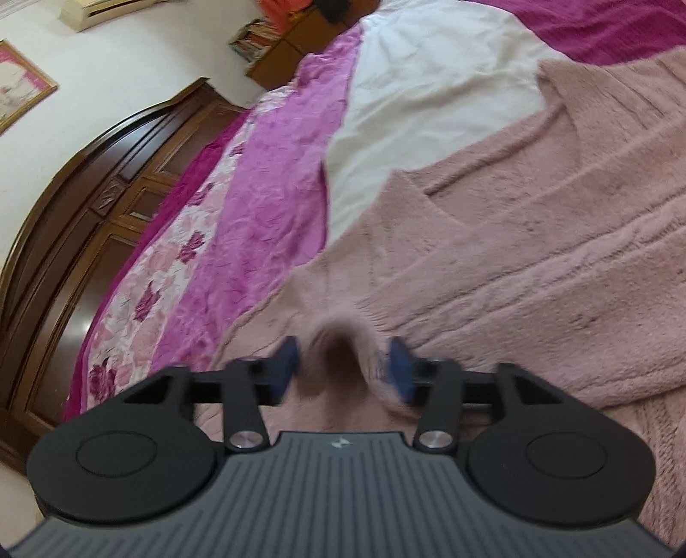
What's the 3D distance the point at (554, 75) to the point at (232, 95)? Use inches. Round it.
86

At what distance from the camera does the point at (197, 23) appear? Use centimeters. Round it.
184

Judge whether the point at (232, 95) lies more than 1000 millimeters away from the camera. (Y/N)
Y

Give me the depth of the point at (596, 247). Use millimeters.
111

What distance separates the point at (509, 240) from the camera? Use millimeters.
151

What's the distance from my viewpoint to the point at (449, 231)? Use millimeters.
188

